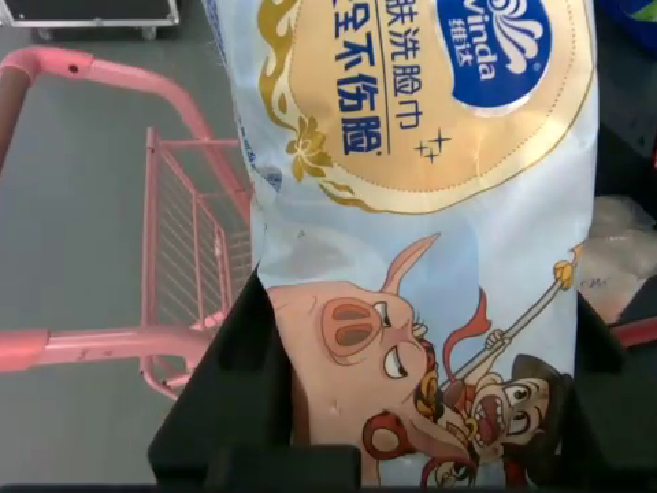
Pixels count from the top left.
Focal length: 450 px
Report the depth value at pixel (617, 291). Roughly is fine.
0.66m.
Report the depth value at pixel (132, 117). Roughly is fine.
1.90m.
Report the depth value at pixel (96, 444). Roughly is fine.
1.12m.
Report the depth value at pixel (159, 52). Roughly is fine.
2.28m.
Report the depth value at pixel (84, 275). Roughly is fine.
1.43m.
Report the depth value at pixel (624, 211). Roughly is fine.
0.69m.
